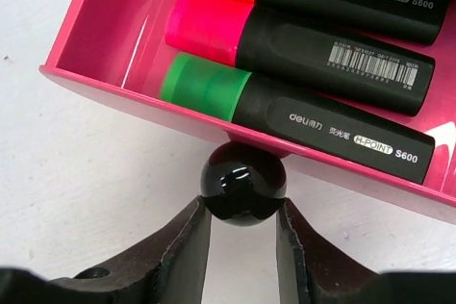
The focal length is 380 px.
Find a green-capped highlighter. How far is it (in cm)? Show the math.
Position in the image: (327, 126)
Opposite edges: (168, 73), (430, 159)
Apparent size = sqrt((430 - 168)^2 + (159 - 73)^2) = 276 px
True size: about 9.7 cm
Depth = focal length * true size / apparent size = 380 * 9.7 / 276 = 13.4 cm
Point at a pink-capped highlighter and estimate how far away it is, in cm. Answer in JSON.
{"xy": [317, 49], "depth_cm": 13.8}
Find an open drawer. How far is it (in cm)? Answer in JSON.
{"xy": [94, 20], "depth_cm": 15.3}
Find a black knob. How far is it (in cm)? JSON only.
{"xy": [242, 181], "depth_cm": 12.6}
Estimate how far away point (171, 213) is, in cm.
29.8
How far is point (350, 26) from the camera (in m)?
0.143
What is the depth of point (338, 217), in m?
0.277
